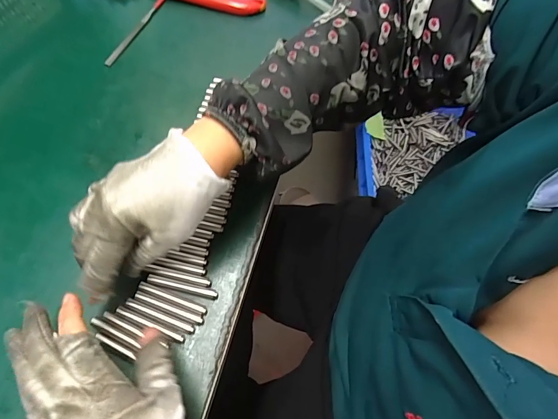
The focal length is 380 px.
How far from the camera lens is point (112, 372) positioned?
0.749ft

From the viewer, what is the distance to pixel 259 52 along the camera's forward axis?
45.3cm

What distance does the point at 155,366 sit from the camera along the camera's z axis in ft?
0.812

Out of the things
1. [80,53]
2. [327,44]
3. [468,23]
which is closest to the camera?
[468,23]

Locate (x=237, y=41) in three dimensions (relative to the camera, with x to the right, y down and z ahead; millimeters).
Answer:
(-51, -200, 450)

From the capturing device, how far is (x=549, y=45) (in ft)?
0.699

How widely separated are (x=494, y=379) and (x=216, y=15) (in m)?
0.439

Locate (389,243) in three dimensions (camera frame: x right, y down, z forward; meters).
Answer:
(0.093, 0.029, 0.332)

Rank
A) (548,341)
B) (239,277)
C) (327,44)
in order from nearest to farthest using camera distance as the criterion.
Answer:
1. (548,341)
2. (327,44)
3. (239,277)

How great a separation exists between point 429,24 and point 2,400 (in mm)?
399

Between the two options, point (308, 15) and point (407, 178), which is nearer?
point (308, 15)

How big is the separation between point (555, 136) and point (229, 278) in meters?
0.230

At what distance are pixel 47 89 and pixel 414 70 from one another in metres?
0.358

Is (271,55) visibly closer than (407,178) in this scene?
Yes

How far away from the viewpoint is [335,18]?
0.269 meters

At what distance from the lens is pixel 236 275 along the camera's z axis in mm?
314

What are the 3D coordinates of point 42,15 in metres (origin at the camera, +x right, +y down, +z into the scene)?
(-0.287, -0.235, 0.439)

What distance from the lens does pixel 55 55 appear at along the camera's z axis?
16.07 inches

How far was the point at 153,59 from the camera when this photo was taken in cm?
41.7

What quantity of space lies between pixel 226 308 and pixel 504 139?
222 millimetres

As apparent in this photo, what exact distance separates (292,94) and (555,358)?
0.656 ft

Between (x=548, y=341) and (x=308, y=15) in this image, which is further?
(x=308, y=15)

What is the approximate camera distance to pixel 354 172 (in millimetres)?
1134
